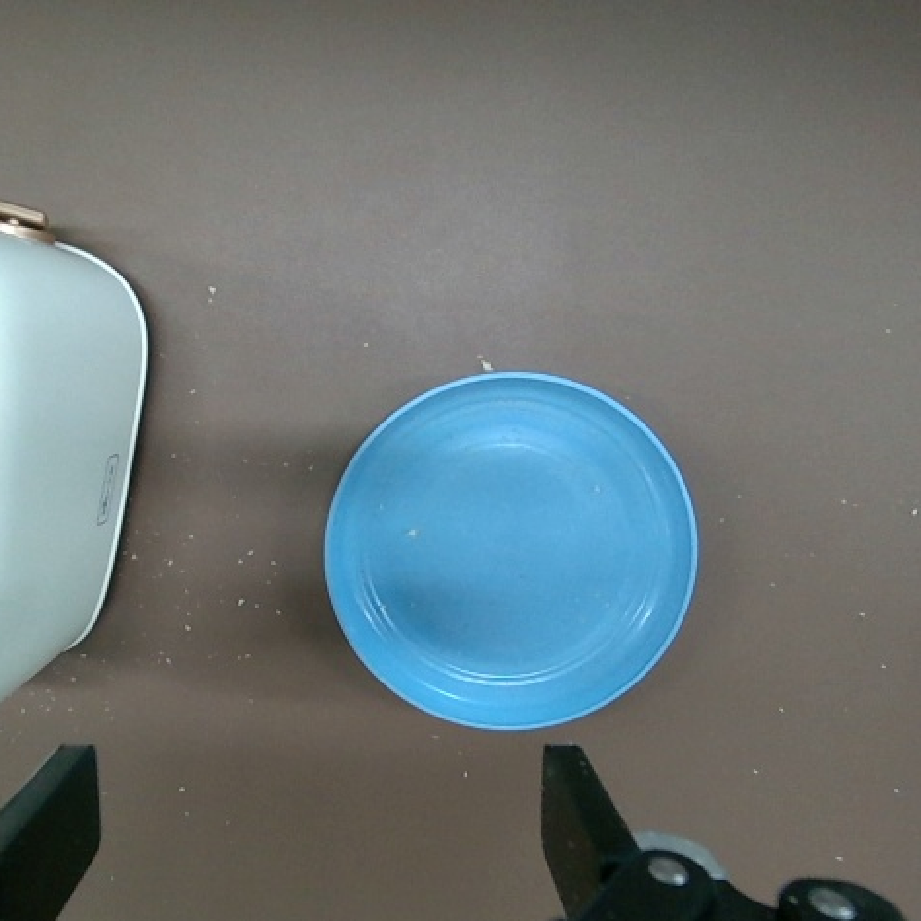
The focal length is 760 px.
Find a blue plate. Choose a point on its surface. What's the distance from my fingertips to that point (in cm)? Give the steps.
Where the fingertips would meet: at (323, 762), depth ≈ 16.4 cm
Blue plate: at (513, 530), depth ≈ 42.2 cm
Forward = object depth − fingertip depth = 42.2 − 16.4 = 25.8 cm
Right of the fingertips ≈ 9.0 cm
Down from the fingertips ≈ -3.2 cm
Straight-line distance = √(forward² + right² + down²) = √(25.8² + 9.0² + (-3.2)²) = 27.5 cm
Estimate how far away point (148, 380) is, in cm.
42.2
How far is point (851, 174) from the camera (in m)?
0.389
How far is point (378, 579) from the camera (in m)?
0.426
